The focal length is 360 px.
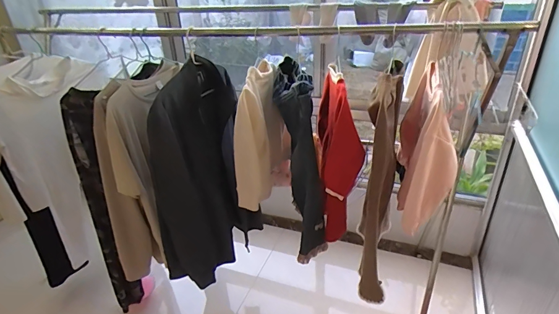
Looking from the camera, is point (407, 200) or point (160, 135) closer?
point (407, 200)

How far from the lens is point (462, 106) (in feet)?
4.28

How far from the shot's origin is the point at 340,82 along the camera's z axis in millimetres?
958

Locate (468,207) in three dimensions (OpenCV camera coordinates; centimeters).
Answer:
(97.3, 26.0, 183.4)

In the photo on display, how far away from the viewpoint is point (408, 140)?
1.15 metres

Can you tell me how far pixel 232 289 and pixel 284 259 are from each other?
0.33 meters

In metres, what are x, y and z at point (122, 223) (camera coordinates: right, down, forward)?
(-0.613, 0.259, 1.387)

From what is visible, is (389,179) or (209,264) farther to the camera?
(209,264)

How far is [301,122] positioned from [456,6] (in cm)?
68.4

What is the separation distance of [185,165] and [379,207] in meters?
0.64

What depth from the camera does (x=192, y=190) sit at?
1252 mm

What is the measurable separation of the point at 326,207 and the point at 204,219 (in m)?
0.45

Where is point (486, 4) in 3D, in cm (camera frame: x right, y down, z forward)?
(70.0, -51.4, 120.1)

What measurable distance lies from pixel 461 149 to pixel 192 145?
920mm

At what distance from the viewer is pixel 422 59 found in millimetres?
1299

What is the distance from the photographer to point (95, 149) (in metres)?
1.22

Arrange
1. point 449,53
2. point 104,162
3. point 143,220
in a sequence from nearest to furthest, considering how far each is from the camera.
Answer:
point 449,53 → point 104,162 → point 143,220

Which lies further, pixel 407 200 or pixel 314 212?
pixel 314 212

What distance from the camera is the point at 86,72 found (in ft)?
4.62

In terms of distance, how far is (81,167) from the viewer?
129.4cm

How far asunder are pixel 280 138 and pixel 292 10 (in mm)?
511

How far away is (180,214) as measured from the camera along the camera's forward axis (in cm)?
126.3

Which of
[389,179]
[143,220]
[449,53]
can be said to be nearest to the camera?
[449,53]
